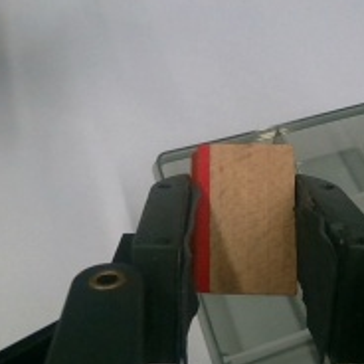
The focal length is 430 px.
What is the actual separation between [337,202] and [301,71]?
22.5 cm

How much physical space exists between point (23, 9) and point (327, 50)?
22.2 cm

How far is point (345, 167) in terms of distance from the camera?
249 mm

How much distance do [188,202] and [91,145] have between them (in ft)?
0.609

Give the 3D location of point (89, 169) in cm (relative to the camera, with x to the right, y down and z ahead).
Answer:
(-5.3, -0.7, 25.2)

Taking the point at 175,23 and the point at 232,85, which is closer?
the point at 232,85

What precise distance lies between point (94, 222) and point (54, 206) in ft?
0.081

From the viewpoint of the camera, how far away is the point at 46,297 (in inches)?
8.50

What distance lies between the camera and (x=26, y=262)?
22.5 centimetres

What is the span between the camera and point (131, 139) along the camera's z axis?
26.2cm

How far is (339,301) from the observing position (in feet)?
0.237

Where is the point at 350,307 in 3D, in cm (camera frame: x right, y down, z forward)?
(2.9, 2.2, 7.2)

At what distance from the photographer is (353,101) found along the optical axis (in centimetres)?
27.5

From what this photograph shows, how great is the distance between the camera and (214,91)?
279mm

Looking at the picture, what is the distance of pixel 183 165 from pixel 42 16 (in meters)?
0.180

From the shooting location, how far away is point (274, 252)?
0.286ft

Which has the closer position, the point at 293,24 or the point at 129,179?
the point at 129,179

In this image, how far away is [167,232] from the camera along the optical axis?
0.076 metres

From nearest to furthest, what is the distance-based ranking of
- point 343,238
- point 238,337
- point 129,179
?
1. point 343,238
2. point 238,337
3. point 129,179

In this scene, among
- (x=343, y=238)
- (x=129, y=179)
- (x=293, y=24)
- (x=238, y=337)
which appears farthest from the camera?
(x=293, y=24)

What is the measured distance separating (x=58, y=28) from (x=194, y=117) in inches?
4.86

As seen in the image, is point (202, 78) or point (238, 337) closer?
point (238, 337)

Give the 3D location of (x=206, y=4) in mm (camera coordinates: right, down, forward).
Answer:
(19, -132, 320)
